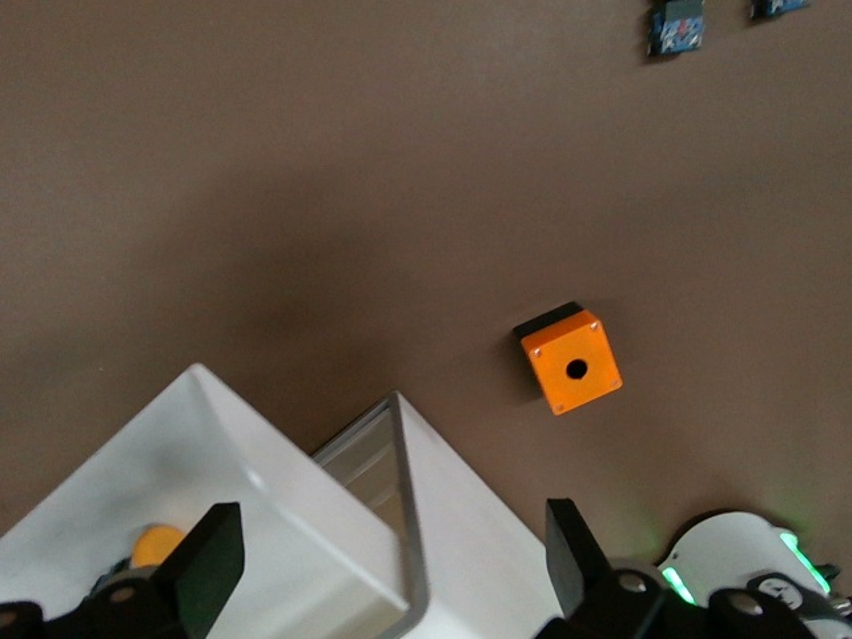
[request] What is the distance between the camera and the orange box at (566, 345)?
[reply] 48.4 centimeters.
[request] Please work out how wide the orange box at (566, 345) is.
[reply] 7.4 centimeters.
